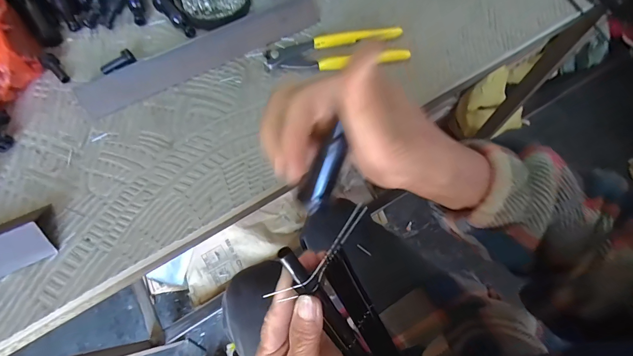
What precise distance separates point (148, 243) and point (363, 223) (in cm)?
33.6

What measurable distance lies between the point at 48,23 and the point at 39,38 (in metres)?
0.02

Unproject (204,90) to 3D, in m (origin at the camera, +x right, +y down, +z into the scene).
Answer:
(-0.126, -0.098, 0.361)

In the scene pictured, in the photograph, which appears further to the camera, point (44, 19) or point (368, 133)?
point (44, 19)

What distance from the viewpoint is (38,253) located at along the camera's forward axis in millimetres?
285

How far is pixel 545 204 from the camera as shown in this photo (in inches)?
8.47

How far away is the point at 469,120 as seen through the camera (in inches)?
42.02

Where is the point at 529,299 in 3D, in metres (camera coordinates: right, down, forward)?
(0.201, 0.115, 0.302)

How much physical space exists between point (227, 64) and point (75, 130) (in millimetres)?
177

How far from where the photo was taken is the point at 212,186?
31.2 centimetres

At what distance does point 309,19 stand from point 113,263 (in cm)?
34.3

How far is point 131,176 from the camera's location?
0.32 meters

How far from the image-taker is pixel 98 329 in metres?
1.01

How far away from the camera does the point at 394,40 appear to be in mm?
388

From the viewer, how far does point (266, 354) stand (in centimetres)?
22.6

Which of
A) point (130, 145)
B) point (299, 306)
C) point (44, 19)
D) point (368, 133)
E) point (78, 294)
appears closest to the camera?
point (368, 133)

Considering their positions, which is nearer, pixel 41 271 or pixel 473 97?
pixel 41 271

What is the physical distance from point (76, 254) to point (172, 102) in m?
0.18

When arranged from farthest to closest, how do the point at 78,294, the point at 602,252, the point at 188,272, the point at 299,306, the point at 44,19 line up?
the point at 188,272
the point at 44,19
the point at 78,294
the point at 602,252
the point at 299,306

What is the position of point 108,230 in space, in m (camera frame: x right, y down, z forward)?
(-0.195, 0.049, 0.299)

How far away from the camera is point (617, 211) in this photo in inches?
9.09

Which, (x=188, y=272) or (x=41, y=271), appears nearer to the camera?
(x=41, y=271)

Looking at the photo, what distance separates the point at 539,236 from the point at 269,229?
845mm
